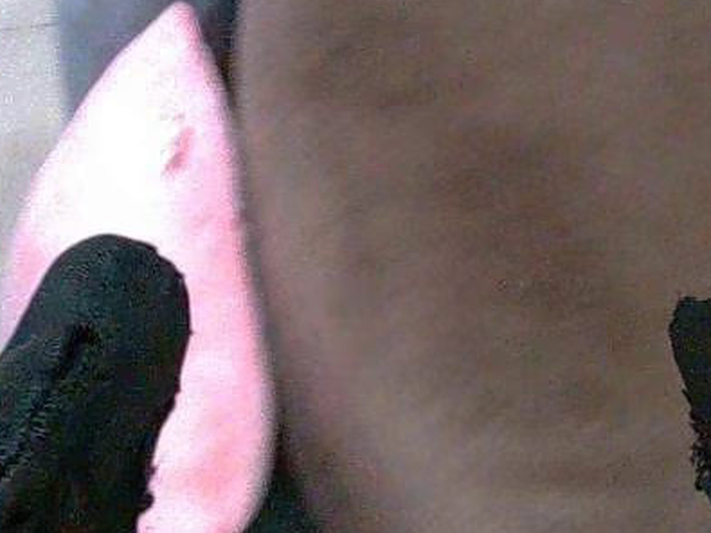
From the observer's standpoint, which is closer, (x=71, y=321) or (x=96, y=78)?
(x=71, y=321)

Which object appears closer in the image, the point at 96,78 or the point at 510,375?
the point at 510,375

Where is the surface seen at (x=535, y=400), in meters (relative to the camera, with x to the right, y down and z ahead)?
(0.063, 0.047, 0.256)

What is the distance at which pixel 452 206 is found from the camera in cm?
29.6

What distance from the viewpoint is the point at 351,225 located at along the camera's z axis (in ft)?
0.994

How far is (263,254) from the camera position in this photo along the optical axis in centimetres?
33.2

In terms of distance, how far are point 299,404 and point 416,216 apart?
89 millimetres

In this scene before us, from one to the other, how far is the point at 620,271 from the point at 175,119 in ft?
0.728

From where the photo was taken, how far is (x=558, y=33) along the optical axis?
344 millimetres

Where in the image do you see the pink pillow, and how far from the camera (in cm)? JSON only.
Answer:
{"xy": [218, 341], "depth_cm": 31.8}

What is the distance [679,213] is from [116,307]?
0.264 metres

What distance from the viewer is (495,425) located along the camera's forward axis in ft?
0.834

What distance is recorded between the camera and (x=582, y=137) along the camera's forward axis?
12.22 inches

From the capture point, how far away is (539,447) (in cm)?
24.9

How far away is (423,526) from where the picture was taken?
252mm

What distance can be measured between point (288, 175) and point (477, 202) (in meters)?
0.088

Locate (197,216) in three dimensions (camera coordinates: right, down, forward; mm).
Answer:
(-74, -23, 346)

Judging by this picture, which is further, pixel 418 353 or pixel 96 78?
pixel 96 78

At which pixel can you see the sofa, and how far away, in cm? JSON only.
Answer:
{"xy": [521, 267], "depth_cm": 28.0}
